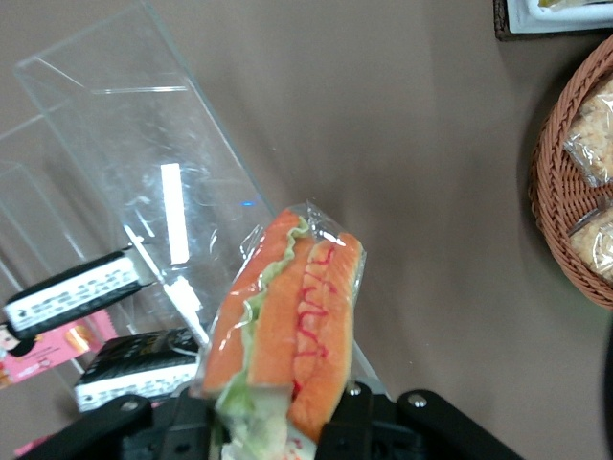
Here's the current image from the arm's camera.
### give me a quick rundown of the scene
A plastic-wrapped hot dog style sandwich sits between black gripper fingers at the bottom of the view. Clear acrylic bins with black and pink packets are on the left, and a wicker basket of wrapped food is on the right. Everything is on a plain grey-brown surface, with part of a white tray at the top right.

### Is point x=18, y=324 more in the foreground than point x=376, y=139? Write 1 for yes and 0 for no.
1

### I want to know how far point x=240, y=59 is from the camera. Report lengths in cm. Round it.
35 centimeters.

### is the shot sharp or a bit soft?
A bit soft

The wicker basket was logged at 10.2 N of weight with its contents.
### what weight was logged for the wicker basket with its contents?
10.2 N

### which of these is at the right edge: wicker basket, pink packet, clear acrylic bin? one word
Basket

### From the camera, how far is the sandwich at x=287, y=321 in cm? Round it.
11 centimeters.

